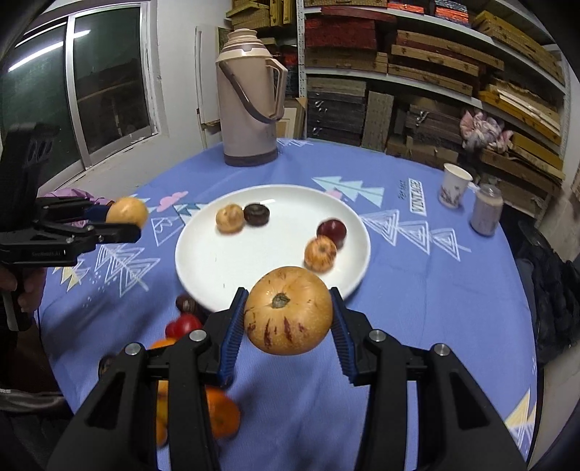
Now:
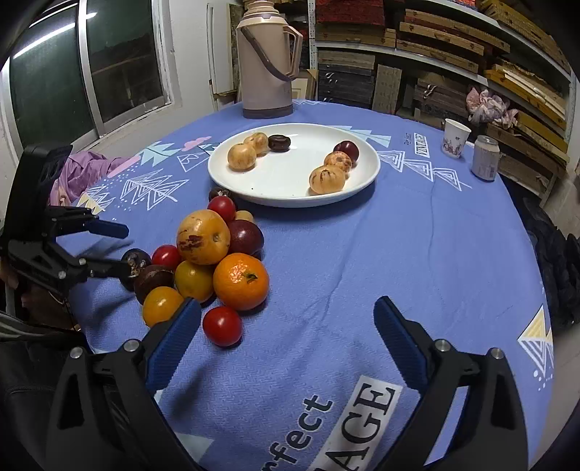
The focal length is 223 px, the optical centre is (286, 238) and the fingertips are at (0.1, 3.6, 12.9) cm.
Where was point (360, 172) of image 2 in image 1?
[347, 261]
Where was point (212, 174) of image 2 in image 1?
[178, 271]
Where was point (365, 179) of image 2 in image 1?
[353, 276]
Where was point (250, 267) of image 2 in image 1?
[218, 412]
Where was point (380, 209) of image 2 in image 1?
[366, 310]
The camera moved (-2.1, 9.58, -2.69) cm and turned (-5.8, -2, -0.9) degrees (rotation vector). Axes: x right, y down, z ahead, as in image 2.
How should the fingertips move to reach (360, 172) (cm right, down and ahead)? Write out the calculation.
Same point in image 1: (347, 261)
Lens distortion: too large to triangulate
Depth ~ 30.5 cm
Right of the camera ~ 10.9 cm
Down from the camera ~ -9.8 cm
Offset = (right, down, depth) - fingertips = (10.9, -9.8, 30.5) - (0.1, 3.6, 12.9) = (10.8, -13.4, 17.6) cm
Between the fingers? no
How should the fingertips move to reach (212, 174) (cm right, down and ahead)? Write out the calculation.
Same point in image 1: (178, 271)
Lens distortion: too large to triangulate
Depth ~ 27.2 cm
Right of the camera ~ -9.7 cm
Down from the camera ~ -8.4 cm
Offset = (right, down, depth) - fingertips = (-9.7, -8.4, 27.2) - (0.1, 3.6, 12.9) = (-9.8, -12.0, 14.3) cm
Between the fingers? no
